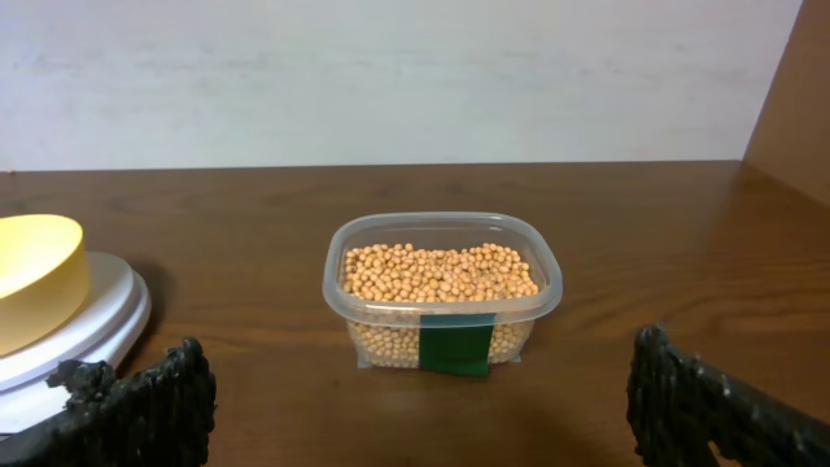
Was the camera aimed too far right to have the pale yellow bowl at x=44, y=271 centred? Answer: Yes
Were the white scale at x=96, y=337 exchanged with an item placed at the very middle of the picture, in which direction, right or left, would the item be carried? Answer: Left
